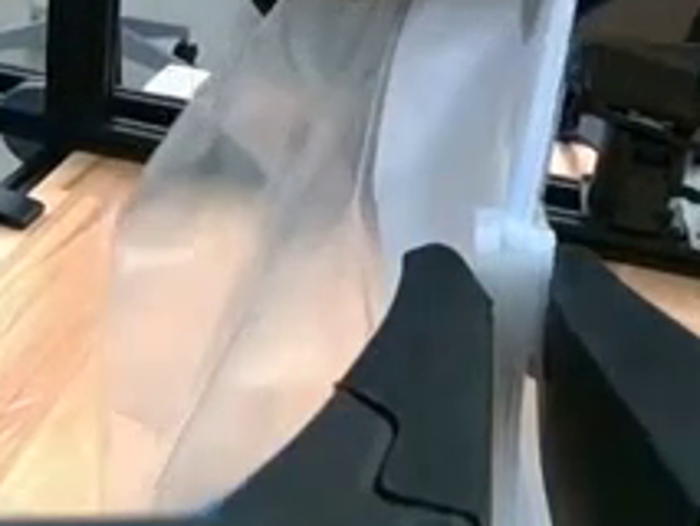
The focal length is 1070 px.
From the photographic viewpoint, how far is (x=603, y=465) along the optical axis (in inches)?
3.08

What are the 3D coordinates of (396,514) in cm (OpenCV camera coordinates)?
(0.3, 1.4, 6.1)

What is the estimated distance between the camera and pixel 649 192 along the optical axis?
0.662 m

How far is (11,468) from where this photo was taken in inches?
17.58

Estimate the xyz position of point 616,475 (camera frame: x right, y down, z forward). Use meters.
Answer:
(0.019, 0.015, 0.076)

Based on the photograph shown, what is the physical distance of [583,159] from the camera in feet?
2.517

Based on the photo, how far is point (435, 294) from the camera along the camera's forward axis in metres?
0.093

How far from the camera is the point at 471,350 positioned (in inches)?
3.24

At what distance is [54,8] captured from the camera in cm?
66.8

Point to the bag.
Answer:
(343, 136)

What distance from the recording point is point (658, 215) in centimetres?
66.8
